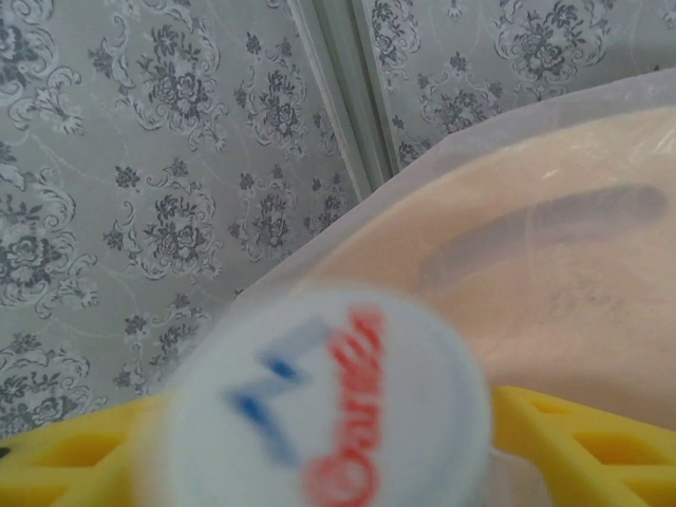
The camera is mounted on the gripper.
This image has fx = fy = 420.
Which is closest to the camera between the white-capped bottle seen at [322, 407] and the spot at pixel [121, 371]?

the white-capped bottle seen at [322, 407]

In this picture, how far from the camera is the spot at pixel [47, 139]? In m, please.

0.178 m

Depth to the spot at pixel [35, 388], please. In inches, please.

8.0 in

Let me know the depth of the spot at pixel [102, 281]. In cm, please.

21.8 cm

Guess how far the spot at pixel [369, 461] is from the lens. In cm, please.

6.3 cm

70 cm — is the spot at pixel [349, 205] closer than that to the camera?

yep

